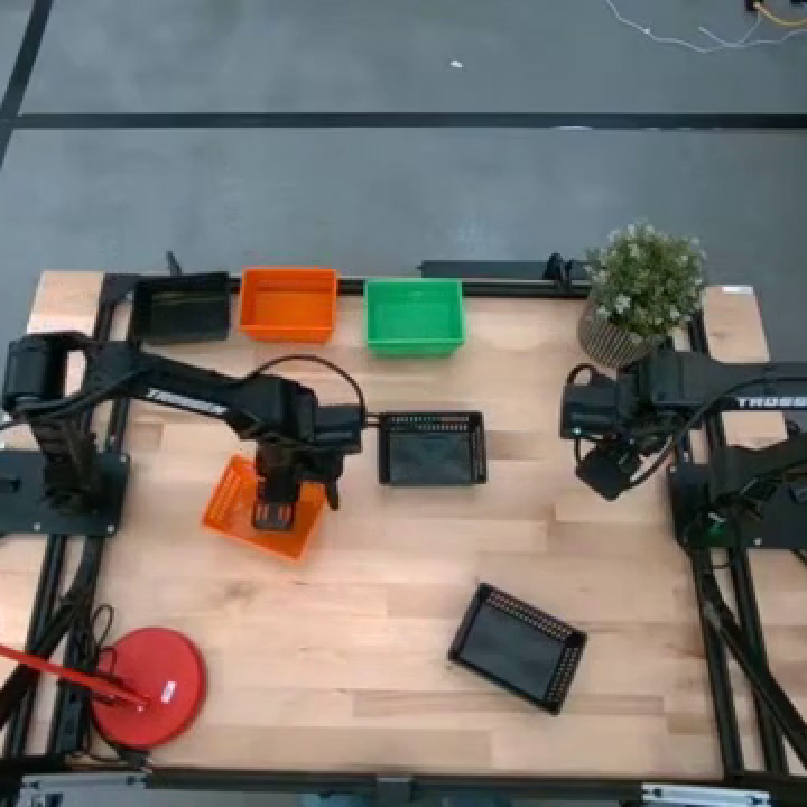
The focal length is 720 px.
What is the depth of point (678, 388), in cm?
71.5
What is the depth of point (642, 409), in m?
0.742
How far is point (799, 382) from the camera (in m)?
0.686
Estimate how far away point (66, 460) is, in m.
0.863
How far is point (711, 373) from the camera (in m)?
0.716
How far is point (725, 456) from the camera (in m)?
0.921
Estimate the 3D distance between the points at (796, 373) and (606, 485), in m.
0.264
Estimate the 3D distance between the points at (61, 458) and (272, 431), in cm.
26.8
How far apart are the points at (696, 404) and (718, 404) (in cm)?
3.0
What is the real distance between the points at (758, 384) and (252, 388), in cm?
52.2
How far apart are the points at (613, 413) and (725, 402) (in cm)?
11.7
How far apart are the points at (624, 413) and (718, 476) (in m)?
0.246
